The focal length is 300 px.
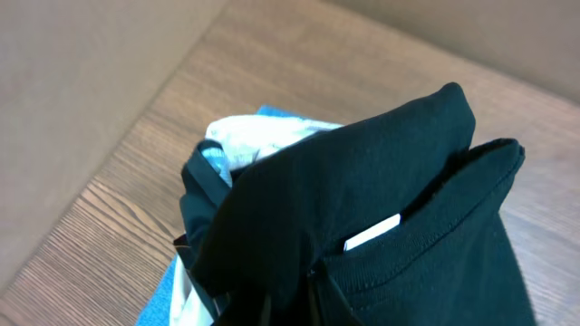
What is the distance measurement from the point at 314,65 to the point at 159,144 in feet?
0.75

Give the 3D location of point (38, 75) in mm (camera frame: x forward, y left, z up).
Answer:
(254, 221, 77)

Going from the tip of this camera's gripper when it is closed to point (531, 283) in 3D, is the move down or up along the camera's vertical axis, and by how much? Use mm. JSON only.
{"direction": "down", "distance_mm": 91}

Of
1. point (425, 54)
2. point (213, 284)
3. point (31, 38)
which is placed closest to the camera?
point (213, 284)

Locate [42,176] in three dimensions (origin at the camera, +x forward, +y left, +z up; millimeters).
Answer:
(303, 259, -13)

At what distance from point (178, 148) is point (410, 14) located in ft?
1.14

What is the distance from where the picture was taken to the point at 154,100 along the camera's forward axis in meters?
0.39

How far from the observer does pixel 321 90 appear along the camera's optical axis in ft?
1.26

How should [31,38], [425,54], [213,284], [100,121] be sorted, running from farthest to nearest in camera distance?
[425,54] → [100,121] → [31,38] → [213,284]

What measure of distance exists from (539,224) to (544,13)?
0.22 meters

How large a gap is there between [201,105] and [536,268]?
428mm

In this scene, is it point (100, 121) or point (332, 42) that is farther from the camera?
point (332, 42)

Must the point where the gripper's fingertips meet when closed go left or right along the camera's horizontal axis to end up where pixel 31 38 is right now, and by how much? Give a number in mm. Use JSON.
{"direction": "left", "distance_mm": 212}

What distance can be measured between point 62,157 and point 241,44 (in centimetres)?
25.9

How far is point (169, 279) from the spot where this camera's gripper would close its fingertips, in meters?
0.24

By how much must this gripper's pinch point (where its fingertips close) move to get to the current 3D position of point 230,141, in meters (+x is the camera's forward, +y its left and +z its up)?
(0.142, 0.048, 0.052)

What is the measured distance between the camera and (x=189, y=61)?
16.13 inches

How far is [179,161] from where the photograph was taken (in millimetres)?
365

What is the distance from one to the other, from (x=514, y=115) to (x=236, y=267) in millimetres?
409

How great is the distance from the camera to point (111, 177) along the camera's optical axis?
1.196ft

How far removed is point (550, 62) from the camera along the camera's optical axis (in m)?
0.34

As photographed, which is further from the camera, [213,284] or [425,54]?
[425,54]

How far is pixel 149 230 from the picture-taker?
0.34 metres

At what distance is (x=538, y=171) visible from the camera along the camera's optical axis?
0.34 metres

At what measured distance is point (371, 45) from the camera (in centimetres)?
40.1

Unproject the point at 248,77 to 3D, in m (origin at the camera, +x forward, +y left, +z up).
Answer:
(0.396, 0.057, 0.117)

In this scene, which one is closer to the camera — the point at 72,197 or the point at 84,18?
the point at 84,18
